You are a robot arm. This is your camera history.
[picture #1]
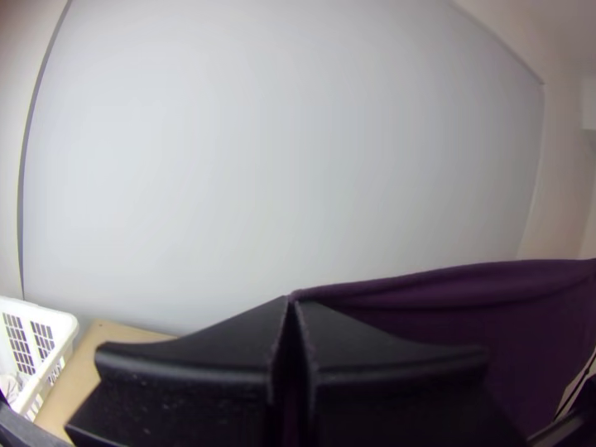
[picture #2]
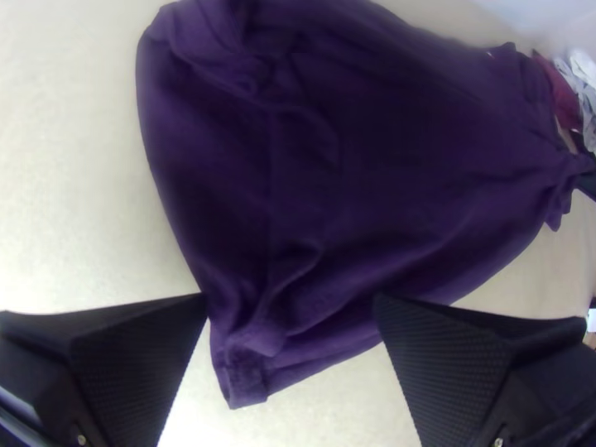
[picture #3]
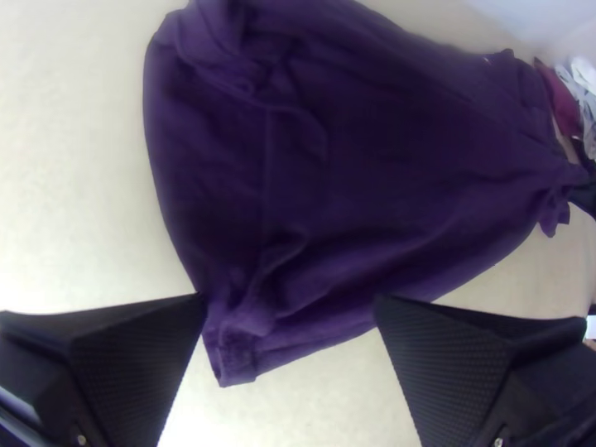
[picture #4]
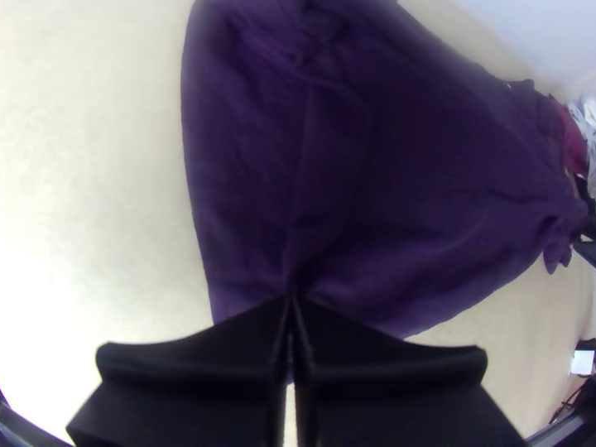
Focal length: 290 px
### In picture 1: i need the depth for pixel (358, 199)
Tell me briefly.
It's about 761 millimeters away.

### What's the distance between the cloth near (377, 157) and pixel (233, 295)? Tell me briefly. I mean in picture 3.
About 106 millimeters, straight-line.

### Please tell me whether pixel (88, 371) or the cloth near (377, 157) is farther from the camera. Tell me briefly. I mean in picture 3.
The cloth near (377, 157) sits farther back.

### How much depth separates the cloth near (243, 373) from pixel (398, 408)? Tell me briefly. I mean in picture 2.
29 millimeters, approximately.

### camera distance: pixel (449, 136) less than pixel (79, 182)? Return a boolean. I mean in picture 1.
False

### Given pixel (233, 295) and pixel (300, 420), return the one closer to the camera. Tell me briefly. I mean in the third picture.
Pixel (233, 295), it seems.

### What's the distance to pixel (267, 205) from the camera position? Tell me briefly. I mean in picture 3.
It's roughly 131 millimeters from the lens.

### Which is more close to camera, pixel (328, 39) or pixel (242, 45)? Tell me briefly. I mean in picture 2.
Pixel (242, 45), it seems.

